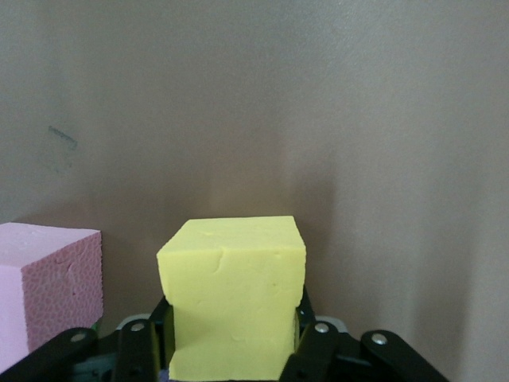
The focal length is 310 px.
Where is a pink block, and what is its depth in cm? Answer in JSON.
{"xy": [50, 264], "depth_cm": 15.2}
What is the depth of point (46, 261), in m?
0.149
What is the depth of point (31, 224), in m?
0.196
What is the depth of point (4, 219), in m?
0.196
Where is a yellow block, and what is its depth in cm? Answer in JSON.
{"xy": [232, 270], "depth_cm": 12.6}
